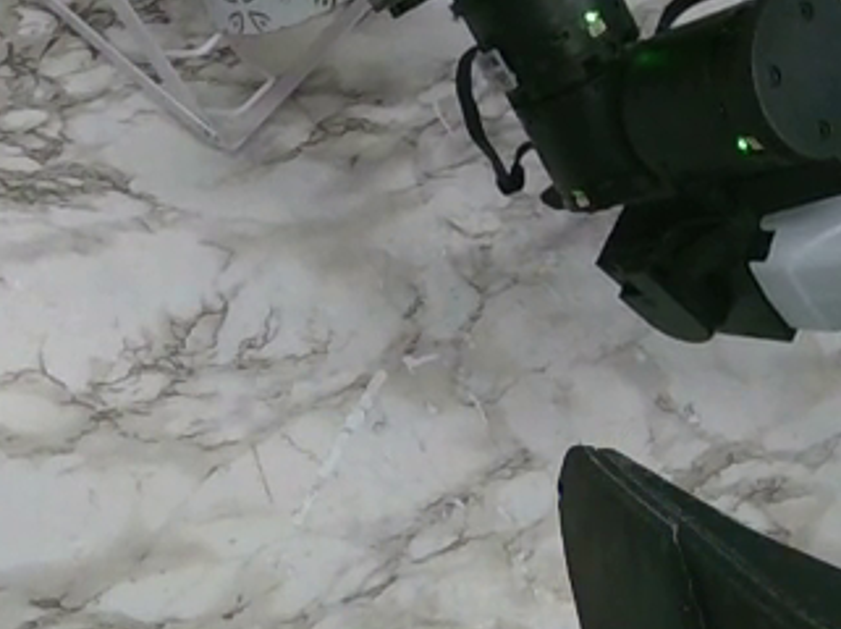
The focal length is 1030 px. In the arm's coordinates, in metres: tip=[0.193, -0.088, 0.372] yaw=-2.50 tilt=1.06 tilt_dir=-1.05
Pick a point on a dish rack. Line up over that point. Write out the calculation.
Dish rack: pixel (182, 66)
Going straight down, the gripper lands at: (138, 504)
Offset right in the image ≈ 0.018 m
Offset up in the image ≈ 0.223 m
Image right, in the arm's axes = (cos(yaw), sin(yaw)) = (cos(-2.50), sin(-2.50)) = (-0.801, -0.598)
Image up, in the arm's axes = (-sin(yaw), cos(yaw)) = (0.598, -0.801)
Move = offset right × image right + offset up × image up = 0.018 × (-0.801, -0.598) + 0.223 × (0.598, -0.801) = (0.119, -0.189) m
Goal = tip + move = (0.193, -0.088) + (0.119, -0.189) = (0.312, -0.277) m
Distance to move = √(0.119² + (-0.189)²) = 0.223 m
Already lined up (within 0.02 m)? 0.223 ≥ 0.02, so no
